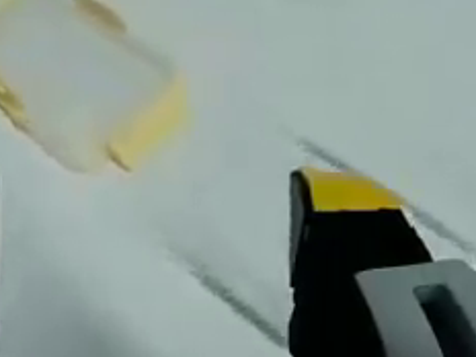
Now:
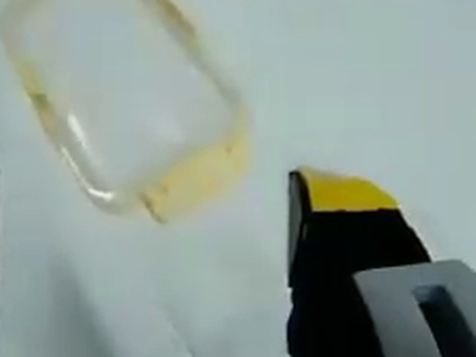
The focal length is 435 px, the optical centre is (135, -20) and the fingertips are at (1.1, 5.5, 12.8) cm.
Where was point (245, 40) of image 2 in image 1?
[165, 23]
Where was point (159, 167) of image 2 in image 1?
[116, 130]
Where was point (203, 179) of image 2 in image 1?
[155, 132]
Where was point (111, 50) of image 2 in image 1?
[55, 50]
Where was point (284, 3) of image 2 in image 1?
out of view
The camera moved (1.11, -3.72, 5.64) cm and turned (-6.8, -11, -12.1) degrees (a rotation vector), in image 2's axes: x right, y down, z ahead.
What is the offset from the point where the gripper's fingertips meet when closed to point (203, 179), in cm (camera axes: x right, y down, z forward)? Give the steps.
Same point in image 1: (155, 132)
Lens distortion: too large to triangulate
Estimated depth ≈ 21.3 cm
Right of the camera ≈ 3.6 cm
Down from the camera ≈ 10.6 cm
From the fingertips = (right, down, depth) - fingertips = (3.6, 10.6, 21.3) - (1.1, 5.5, 12.8) = (2.5, 5.1, 8.5) cm
Between the fingers? no
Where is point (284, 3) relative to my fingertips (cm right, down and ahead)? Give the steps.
Same point in image 1: out of view, so can't triangulate
Estimated depth ≈ 30.8 cm
Right of the camera ≈ 10.9 cm
Down from the camera ≈ 1.6 cm
From the fingertips = (right, down, depth) - fingertips = (10.9, 1.6, 30.8) - (1.1, 5.5, 12.8) = (9.8, -3.9, 18.0) cm
Between the fingers? no
